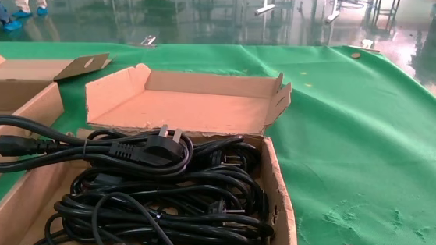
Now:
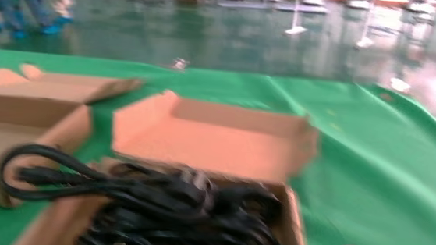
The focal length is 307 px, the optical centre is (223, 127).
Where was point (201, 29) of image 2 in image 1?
[172, 14]
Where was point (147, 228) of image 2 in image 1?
[129, 187]
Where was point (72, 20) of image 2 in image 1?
[33, 15]
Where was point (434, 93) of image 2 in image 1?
[404, 59]
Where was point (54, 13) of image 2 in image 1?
[15, 8]
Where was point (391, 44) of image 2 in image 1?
[361, 16]
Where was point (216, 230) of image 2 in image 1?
[198, 182]
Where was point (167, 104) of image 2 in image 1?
[140, 76]
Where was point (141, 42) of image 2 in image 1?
[111, 32]
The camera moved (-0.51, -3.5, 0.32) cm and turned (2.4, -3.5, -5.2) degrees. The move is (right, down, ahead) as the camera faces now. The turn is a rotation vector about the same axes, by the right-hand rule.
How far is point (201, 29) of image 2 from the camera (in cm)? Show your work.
Same point in image 1: (172, 14)
Lens distortion: small
Corrected for the turn = (172, 14) rotated by (-2.4, 3.5, 5.2) degrees = (201, 26)
Parallax in y = 26 − 29 = -3 px, too small to triangulate
Estimated depth ≈ 347.9 cm
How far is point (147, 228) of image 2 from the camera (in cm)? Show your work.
Same point in image 1: (129, 187)
Lens distortion: small
Corrected for the turn = (129, 187) rotated by (-2.4, 3.5, 5.2) degrees = (143, 191)
Parallax in y = 191 − 228 = -37 px
Pixels from centre = 191 − 127 = 64 px
Depth = (focal length × move down − pixels from centre × move ahead) ÷ parallax = (307 × (-3.5) − 64 × 0.32) ÷ (-37) = (-1074.5 − 20.48) ÷ (-37) = -1094.98 ÷ (-37) = 29.6 cm
